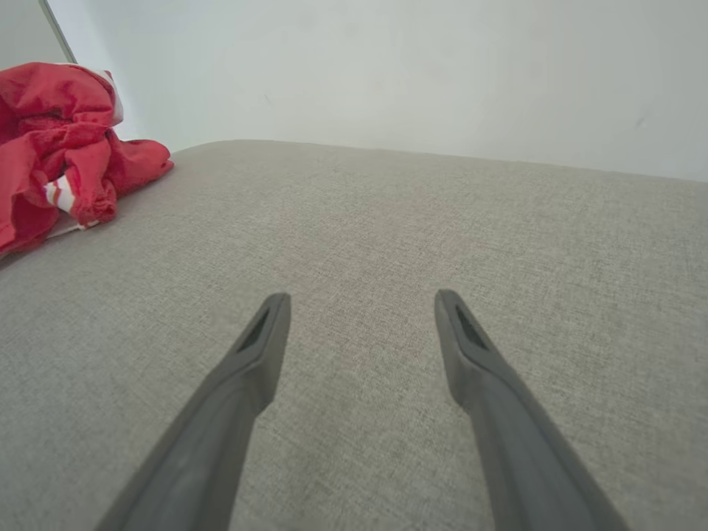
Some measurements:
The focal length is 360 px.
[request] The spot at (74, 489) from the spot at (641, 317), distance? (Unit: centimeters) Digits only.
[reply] 23.2
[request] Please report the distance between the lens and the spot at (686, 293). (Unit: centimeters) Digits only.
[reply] 14.4
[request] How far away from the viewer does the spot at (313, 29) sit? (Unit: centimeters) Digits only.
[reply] 58.7
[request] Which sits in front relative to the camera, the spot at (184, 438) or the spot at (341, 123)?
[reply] spot at (184, 438)
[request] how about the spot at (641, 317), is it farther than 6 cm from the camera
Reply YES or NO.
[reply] YES
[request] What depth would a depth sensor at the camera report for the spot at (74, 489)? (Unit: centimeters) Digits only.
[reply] 13.2
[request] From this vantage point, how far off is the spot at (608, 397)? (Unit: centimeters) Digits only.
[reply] 11.3
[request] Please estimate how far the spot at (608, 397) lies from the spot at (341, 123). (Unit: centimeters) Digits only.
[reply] 61.1
